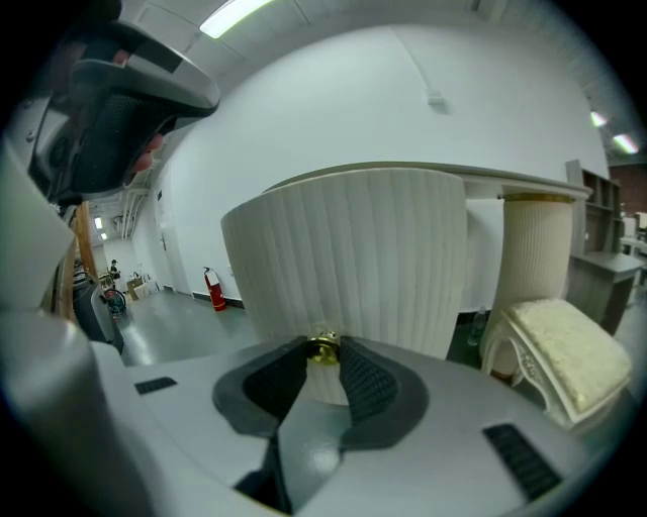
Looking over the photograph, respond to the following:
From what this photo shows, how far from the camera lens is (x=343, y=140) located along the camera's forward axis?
28.14 inches

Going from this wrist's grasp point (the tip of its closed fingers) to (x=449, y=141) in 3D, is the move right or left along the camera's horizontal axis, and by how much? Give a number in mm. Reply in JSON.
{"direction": "right", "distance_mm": 631}

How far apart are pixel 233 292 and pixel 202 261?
0.569m

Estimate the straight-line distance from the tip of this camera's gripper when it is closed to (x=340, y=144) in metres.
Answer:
0.923

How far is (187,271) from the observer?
5.507ft

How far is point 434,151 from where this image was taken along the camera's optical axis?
1.891 feet

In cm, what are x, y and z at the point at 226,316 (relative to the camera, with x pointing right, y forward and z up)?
(-92.6, 123.2, -54.3)

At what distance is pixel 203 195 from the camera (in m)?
1.209

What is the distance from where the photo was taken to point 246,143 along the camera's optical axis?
0.917 meters

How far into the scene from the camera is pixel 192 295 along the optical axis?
178.9 centimetres

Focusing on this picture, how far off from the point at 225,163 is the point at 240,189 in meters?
0.322

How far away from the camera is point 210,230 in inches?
49.80

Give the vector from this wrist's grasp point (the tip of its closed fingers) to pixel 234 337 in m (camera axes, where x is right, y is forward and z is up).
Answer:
(-0.663, 0.835, -0.525)

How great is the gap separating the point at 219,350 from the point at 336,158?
1.403m

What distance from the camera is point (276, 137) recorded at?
0.831 m

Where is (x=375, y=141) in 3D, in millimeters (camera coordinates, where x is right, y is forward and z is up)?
(258, 663, 611)

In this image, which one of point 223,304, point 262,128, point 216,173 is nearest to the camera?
point 262,128

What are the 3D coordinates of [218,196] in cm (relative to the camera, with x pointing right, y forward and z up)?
(-94.3, 112.8, 54.8)

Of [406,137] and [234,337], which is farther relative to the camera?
[234,337]

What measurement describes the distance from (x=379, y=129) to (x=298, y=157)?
0.486 meters

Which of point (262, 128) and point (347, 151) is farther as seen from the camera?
point (262, 128)

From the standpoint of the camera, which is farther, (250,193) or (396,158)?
(250,193)

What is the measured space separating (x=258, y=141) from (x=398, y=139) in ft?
3.024

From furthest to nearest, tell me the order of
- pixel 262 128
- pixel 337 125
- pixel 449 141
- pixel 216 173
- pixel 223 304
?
pixel 223 304, pixel 216 173, pixel 262 128, pixel 337 125, pixel 449 141

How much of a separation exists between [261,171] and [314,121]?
0.479 metres

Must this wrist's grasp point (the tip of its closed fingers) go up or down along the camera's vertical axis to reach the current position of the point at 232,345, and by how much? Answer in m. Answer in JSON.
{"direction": "down", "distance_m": 0.542}

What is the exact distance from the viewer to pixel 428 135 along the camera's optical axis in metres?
0.562
